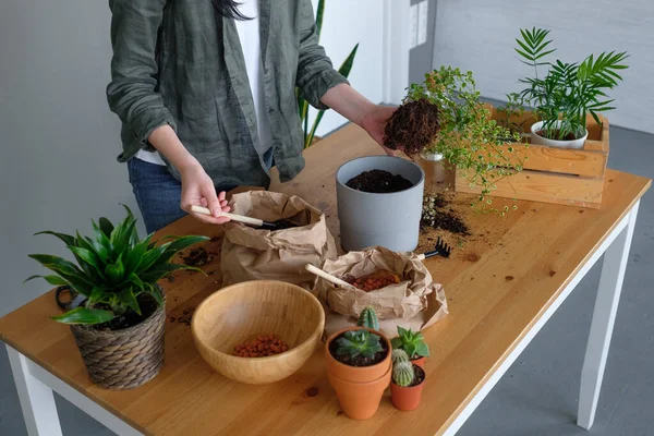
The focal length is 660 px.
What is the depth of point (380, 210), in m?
1.237
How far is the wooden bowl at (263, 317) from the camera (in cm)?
106.2
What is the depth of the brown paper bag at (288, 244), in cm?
113.0
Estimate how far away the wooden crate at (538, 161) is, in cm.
143.9
